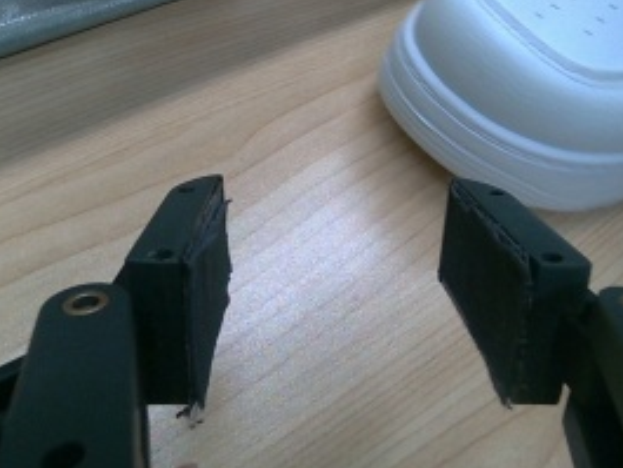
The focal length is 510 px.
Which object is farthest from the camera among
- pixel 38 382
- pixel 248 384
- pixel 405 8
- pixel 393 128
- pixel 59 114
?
pixel 405 8

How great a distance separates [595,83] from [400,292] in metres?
0.08

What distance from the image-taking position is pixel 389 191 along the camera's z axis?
0.18 metres

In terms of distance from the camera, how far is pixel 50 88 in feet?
0.57

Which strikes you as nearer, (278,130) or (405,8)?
(278,130)

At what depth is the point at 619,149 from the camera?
0.524ft

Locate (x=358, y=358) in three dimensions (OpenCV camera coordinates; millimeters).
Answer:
(13, 36, 148)

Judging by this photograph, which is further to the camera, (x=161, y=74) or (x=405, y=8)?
(x=405, y=8)

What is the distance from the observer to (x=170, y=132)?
0.17 metres

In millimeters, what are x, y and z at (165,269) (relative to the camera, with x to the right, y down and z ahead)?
(-22, 5, 78)

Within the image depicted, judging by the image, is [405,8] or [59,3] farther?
[405,8]

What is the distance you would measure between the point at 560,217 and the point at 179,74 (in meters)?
0.15

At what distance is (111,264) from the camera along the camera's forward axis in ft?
0.49

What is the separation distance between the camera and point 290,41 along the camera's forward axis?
0.20 metres

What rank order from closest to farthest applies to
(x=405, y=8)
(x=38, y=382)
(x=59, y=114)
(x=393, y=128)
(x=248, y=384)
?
(x=38, y=382)
(x=248, y=384)
(x=59, y=114)
(x=393, y=128)
(x=405, y=8)

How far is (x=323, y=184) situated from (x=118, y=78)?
8.3cm

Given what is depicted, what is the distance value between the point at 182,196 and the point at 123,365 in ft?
0.14

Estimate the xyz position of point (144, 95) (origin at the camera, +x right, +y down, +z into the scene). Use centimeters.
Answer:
(-5.9, -4.9, 17.9)

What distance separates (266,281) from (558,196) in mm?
100

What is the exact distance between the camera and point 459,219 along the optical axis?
0.10 metres

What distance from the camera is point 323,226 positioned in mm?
167

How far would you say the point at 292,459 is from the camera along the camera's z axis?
0.13 metres

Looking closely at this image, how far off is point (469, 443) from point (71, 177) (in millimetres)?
142
